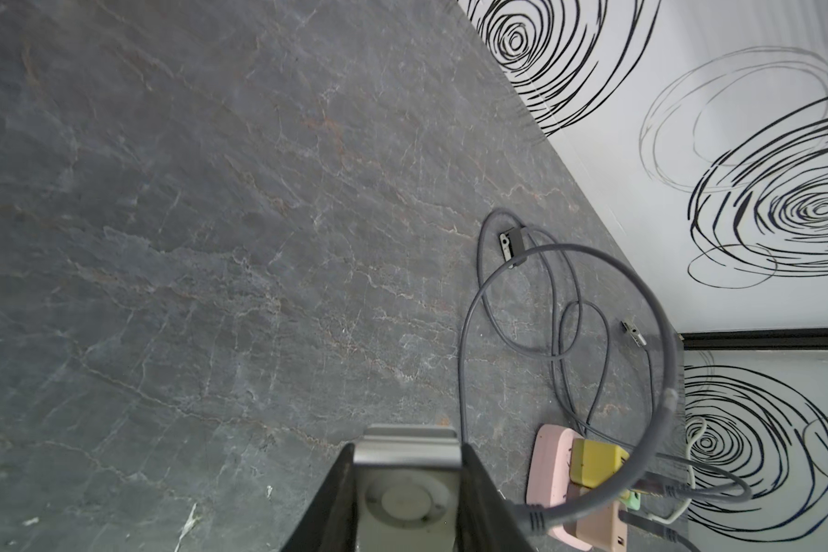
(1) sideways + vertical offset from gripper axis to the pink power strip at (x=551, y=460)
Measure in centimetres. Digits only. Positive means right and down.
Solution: (14.7, 21.1)
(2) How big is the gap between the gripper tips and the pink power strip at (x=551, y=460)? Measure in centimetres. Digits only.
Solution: 29.4
